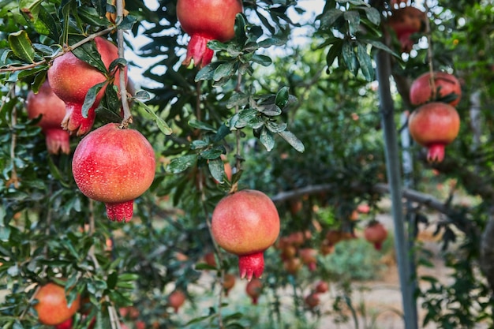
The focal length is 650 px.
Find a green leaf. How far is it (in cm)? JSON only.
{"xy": [364, 61], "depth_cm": 78.2}
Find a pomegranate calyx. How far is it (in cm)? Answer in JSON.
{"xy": [199, 51], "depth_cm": 75.4}
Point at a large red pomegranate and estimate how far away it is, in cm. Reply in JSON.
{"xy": [114, 168], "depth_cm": 63.2}
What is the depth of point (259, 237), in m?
0.764
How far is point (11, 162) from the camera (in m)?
0.893
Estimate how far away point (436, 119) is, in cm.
102.6
